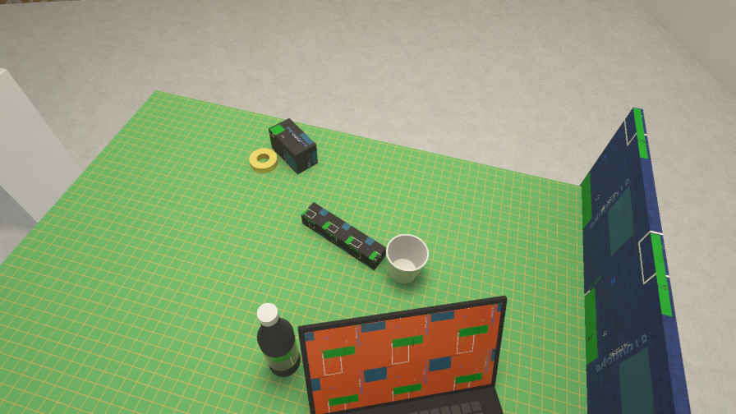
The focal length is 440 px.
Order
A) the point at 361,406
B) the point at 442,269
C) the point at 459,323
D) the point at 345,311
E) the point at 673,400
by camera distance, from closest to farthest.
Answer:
the point at 673,400 → the point at 459,323 → the point at 361,406 → the point at 345,311 → the point at 442,269

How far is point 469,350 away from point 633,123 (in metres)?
0.582

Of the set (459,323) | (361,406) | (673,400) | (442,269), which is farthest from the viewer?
(442,269)

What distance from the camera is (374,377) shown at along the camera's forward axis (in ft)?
2.428

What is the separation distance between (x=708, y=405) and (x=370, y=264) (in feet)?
5.174

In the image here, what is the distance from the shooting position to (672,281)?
194.5 centimetres

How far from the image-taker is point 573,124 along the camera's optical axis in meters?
2.533

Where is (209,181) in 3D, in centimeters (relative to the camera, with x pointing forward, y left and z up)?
(107.9, 39.3, 6.2)

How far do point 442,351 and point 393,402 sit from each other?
0.449 feet

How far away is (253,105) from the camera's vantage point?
8.251ft

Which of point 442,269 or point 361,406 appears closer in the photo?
point 361,406

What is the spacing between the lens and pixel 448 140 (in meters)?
2.414

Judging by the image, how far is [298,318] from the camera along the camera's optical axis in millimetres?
881

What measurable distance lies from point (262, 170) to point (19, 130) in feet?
4.182

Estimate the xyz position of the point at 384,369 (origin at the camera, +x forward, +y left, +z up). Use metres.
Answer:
(0.735, -0.028, -0.273)

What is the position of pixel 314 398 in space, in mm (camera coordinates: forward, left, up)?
(739, 91, -325)

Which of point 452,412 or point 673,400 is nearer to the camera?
point 673,400

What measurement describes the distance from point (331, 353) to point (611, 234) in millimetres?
605

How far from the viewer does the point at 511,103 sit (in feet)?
8.606

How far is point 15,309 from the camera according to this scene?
0.868m

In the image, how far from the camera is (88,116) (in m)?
2.407

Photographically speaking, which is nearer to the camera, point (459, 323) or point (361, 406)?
point (459, 323)

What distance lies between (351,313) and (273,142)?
496 mm
